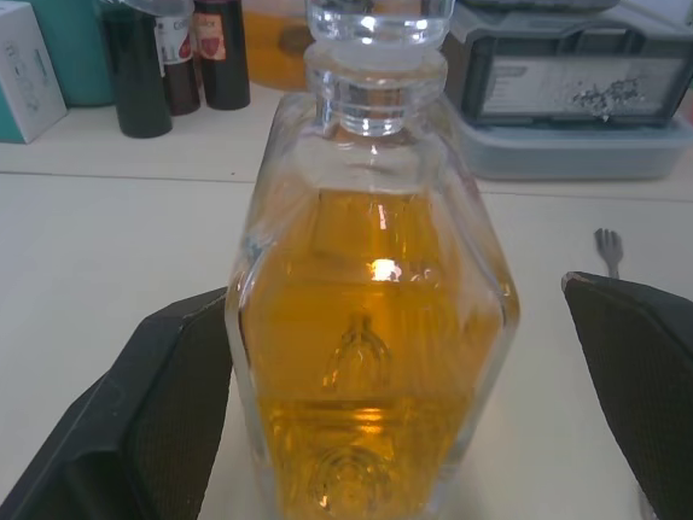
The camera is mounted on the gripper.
Input: Where along the depth axis is pixel column 656, row 85, counting from the camera, in cm? Answer in JSON.
Output: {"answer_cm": 30.9}
Input: Depth ordering question: pixel column 366, row 103 in front of pixel column 190, row 48 relative to the camera? Answer in JSON.
Output: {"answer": true}
Input: closer one? pixel column 688, row 64 / pixel column 469, row 369
Answer in JSON.
Output: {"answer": "pixel column 469, row 369"}
Input: Depth-wise, which is further back, pixel column 668, row 519 or pixel column 663, row 176? Answer in JSON.
Output: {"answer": "pixel column 663, row 176"}
